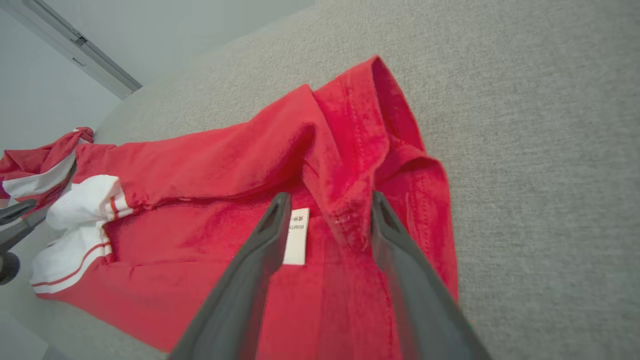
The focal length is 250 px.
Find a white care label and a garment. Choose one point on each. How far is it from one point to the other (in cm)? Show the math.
White care label: pixel (298, 224), depth ≈ 13.9 cm
Garment: pixel (158, 211), depth ≈ 22.3 cm
Difference across the image ≈ 13.5 cm
Depth difference = 22.3 - 13.9 = 8.4 cm
Total distance = sqrt(difference across the image^2 + depth difference^2) = sqrt(13.5^2 + 8.4^2) = 15.9 cm
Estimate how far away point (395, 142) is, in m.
0.128
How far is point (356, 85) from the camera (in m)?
0.114
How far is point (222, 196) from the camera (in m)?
0.172
